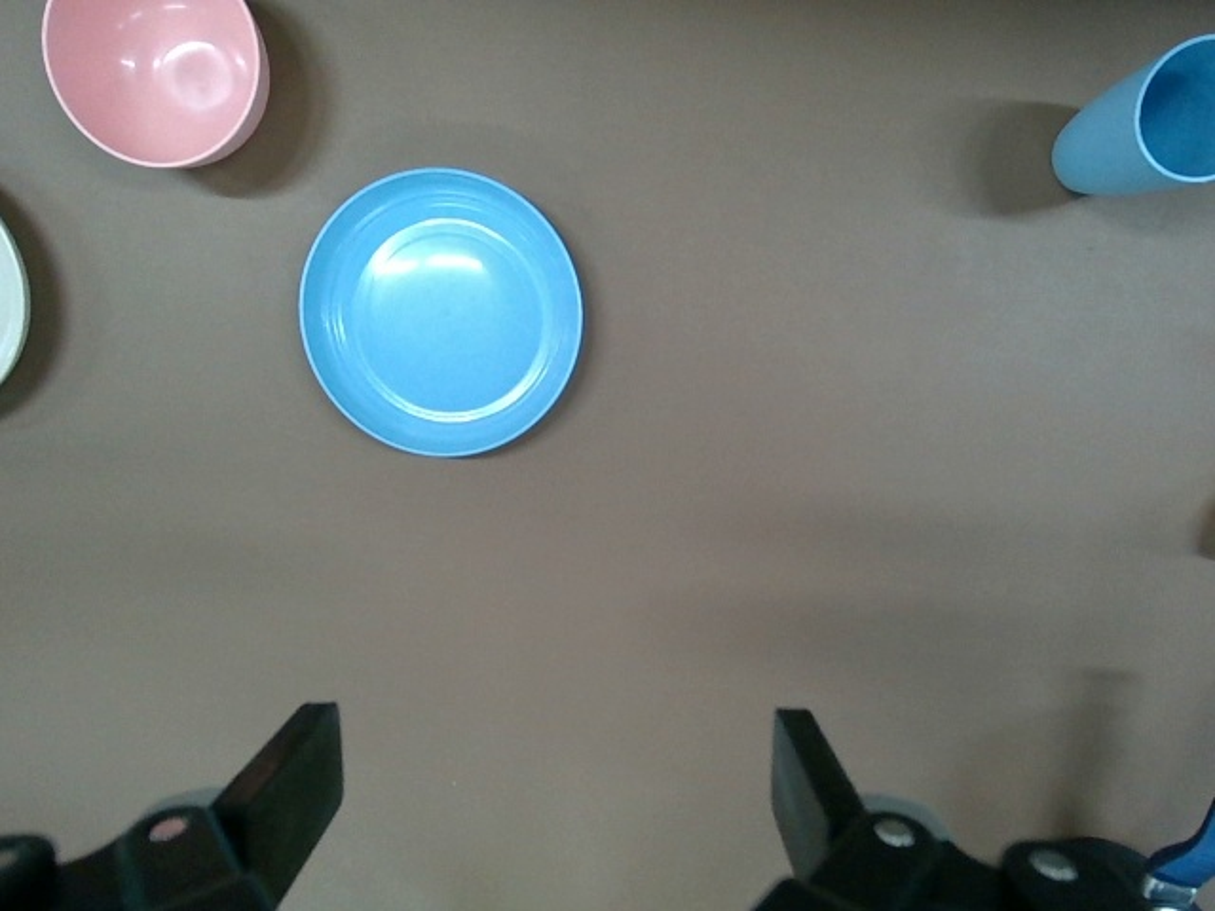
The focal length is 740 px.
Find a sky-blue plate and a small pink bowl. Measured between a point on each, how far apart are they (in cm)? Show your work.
Sky-blue plate: pixel (441, 298), depth ~ 52.8 cm
Small pink bowl: pixel (162, 80), depth ~ 49.7 cm
Difference in the image plane ~ 23.4 cm
Depth difference = 52.8 - 49.7 = 3.1 cm
Total distance = sqrt(difference in the image plane**2 + depth difference**2) = sqrt(23.4**2 + 3.1**2) = 23.6 cm
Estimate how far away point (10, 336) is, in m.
0.517
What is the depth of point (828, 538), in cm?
55.7
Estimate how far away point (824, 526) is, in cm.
55.6
